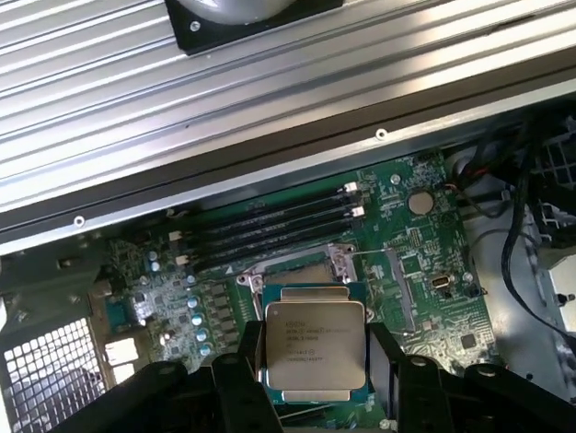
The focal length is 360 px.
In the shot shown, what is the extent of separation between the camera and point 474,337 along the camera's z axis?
30.1 centimetres

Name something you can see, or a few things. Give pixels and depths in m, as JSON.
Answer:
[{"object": "cpu", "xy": [314, 350], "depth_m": 0.137}]

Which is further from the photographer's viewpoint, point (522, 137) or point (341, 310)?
point (522, 137)

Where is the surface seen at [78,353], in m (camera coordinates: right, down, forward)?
(-0.150, 0.098, 0.256)

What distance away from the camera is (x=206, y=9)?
1.050ft

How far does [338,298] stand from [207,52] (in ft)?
0.951

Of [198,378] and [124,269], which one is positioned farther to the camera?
[124,269]

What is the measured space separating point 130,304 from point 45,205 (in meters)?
0.175

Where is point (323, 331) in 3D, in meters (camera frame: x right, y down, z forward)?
(0.014, 0.044, 0.138)

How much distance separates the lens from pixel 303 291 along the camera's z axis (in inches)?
5.80

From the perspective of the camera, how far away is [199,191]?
158 mm

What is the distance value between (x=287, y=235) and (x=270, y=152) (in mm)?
158

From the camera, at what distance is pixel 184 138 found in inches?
13.48

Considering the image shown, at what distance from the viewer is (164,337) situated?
311 mm

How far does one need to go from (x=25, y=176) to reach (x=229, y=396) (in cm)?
36.3

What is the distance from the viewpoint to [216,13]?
321mm

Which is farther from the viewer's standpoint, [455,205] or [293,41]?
[293,41]

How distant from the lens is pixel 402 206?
0.306 m
